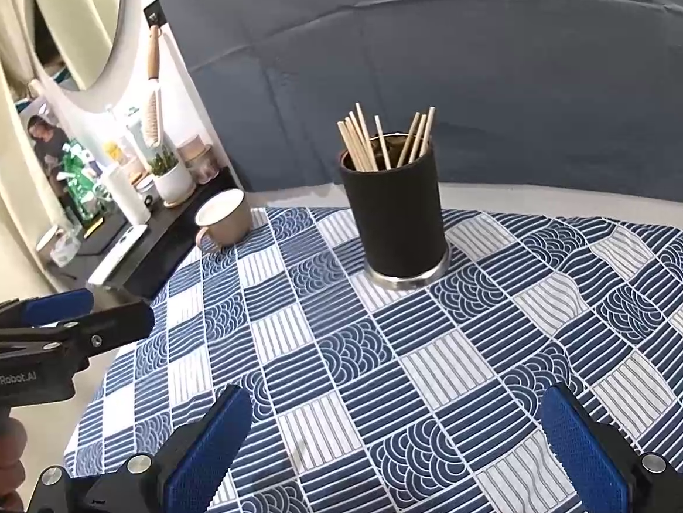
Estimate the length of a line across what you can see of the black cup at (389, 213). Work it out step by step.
Actual size ≈ 9.8 cm
Endpoints: (355, 219), (441, 206)
Size in pixels = √((441 - 355)² + (219 - 206)²) = 87 px
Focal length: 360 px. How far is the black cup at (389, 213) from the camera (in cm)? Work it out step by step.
Depth = focal length × actual size / size in pixels = 360 × 9.8 / 87 = 40.6 cm
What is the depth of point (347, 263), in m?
0.505
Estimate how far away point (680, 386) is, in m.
0.278
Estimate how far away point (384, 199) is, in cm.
36.4
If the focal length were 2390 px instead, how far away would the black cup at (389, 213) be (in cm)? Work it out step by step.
Depth = focal length × actual size / size in pixels = 2390 × 9.8 / 87 = 269.2 cm
